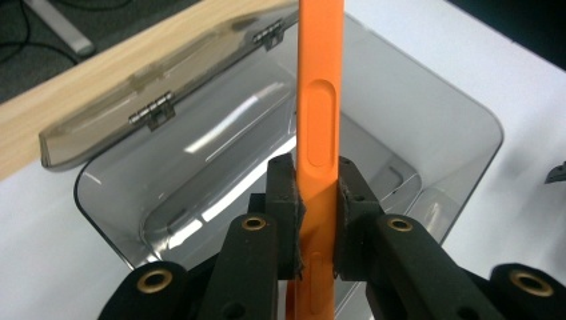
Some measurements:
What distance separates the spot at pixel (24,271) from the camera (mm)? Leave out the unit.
216
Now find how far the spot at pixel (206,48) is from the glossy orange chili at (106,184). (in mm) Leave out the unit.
Not in view
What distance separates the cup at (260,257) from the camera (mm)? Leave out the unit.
Not in the image
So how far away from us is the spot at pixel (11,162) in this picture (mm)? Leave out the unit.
254
